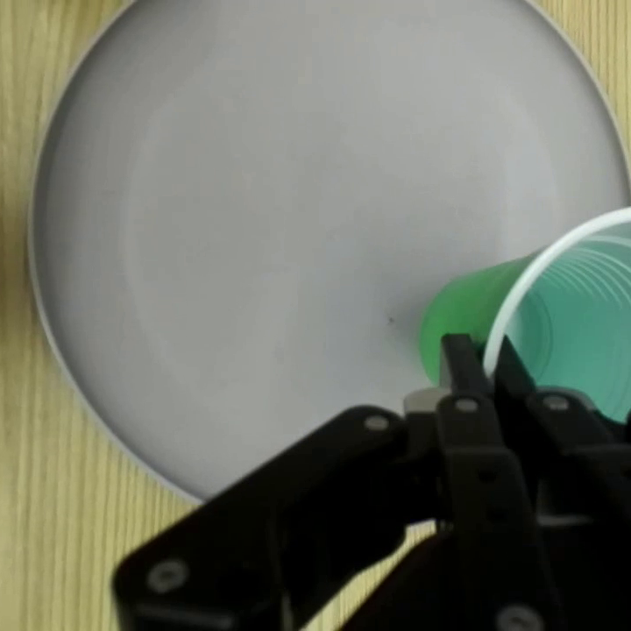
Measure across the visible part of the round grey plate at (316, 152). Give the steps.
Actual size ≈ 26.9 cm
Edge pixels: (40, 311), (579, 59)
Size in pixels = √((579 − 40)² + (311 − 59)²) = 595 px
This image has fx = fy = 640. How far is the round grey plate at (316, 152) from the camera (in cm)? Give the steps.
Depth = focal length × actual size ÷ size in pixels = 640 × 26.9 ÷ 595 = 28.9 cm
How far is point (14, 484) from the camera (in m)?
0.28
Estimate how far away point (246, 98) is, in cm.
28.6
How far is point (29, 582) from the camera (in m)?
0.28
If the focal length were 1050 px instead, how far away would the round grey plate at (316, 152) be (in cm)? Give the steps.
Depth = focal length × actual size ÷ size in pixels = 1050 × 26.9 ÷ 595 = 47.5 cm
